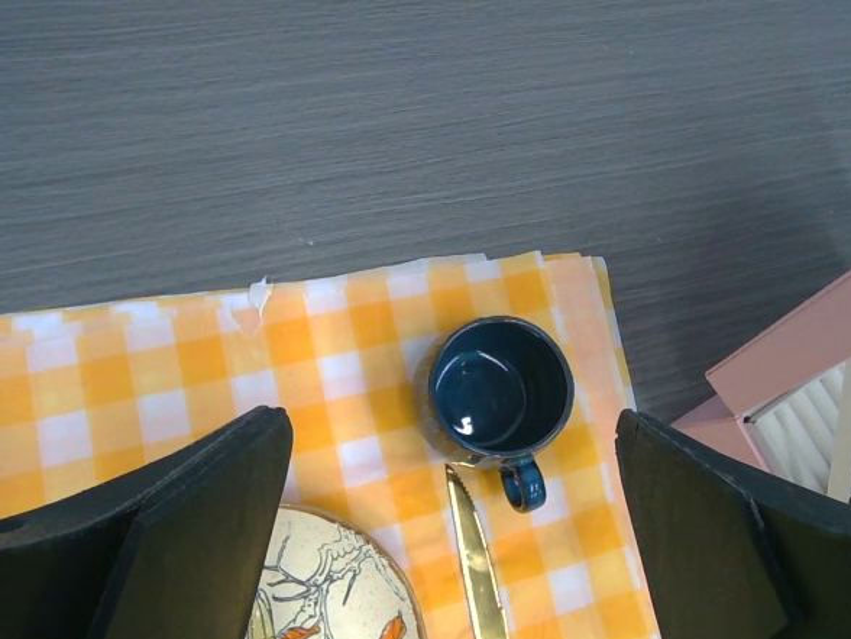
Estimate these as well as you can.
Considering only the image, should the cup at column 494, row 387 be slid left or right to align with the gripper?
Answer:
Left.
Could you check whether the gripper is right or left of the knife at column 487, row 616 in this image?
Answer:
Left.
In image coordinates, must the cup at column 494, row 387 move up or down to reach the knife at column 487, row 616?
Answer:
Down.
